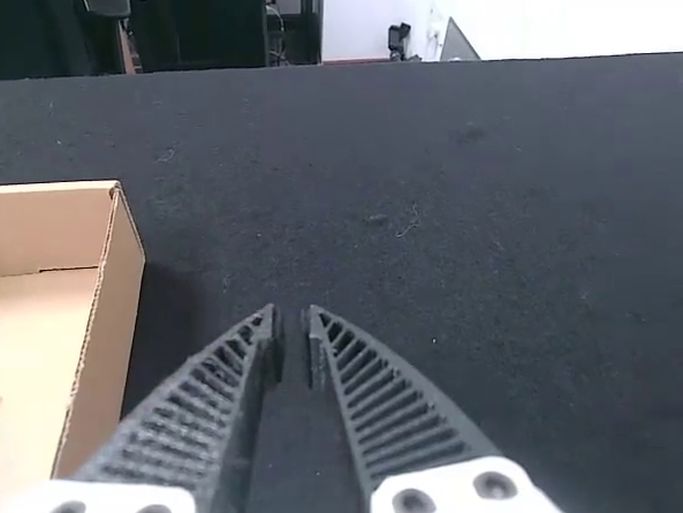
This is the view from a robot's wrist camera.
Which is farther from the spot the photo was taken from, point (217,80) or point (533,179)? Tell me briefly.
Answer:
Comparing point (533,179) and point (217,80), the more distant object is point (217,80).
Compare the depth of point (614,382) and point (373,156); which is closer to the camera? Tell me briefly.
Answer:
Looking at point (614,382) and point (373,156), the camera sits closer to point (614,382).
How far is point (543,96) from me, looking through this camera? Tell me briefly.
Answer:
The distance from the camera to point (543,96) is 14.9 in.
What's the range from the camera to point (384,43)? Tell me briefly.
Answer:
The estimated depth of point (384,43) from the camera is 65.7 in.
